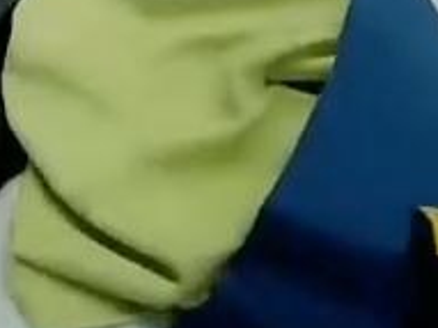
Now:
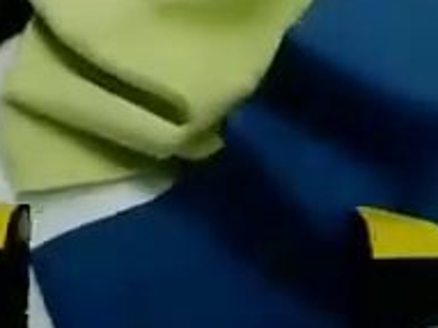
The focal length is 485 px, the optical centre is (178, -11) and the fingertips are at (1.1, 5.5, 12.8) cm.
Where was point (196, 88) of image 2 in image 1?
[187, 247]
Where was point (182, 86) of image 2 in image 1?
[174, 247]
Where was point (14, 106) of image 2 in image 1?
[25, 263]
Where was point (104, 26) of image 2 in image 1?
[99, 183]
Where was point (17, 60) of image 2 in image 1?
[20, 211]
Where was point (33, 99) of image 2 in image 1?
[41, 258]
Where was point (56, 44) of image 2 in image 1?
[55, 200]
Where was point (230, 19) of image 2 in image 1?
[217, 165]
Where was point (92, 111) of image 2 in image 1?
[95, 270]
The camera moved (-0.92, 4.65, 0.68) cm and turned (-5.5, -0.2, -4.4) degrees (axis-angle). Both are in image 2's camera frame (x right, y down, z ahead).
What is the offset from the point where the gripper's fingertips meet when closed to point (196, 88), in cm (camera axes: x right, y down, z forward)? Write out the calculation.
Same point in image 1: (187, 247)
Lens distortion: too large to triangulate
Depth ~ 16.7 cm
Right of the camera = (x - centre x) * depth / focal length = (196 - 178) * 16.7 / 485 = 0.6 cm
Down from the camera = (y - centre y) * depth / focal length = (88 - (-11)) * 16.7 / 485 = 3.4 cm
From the fingertips = (right, down, depth) - fingertips = (0.6, 3.4, 16.7) - (1.1, 5.5, 12.8) = (-0.5, -2.1, 3.9) cm
Would closing now pinch that exact spot? no
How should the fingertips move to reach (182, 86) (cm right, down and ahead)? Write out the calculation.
Same point in image 1: (174, 247)
Lens distortion: too large to triangulate
Depth ~ 16.7 cm
Right of the camera = (x - centre x) * depth / focal length = (182 - 178) * 16.7 / 485 = 0.1 cm
Down from the camera = (y - centre y) * depth / focal length = (86 - (-11)) * 16.7 / 485 = 3.3 cm
From the fingertips = (right, down, depth) - fingertips = (0.1, 3.3, 16.7) - (1.1, 5.5, 12.8) = (-1.0, -2.2, 3.9) cm
Would closing now pinch that exact spot? no
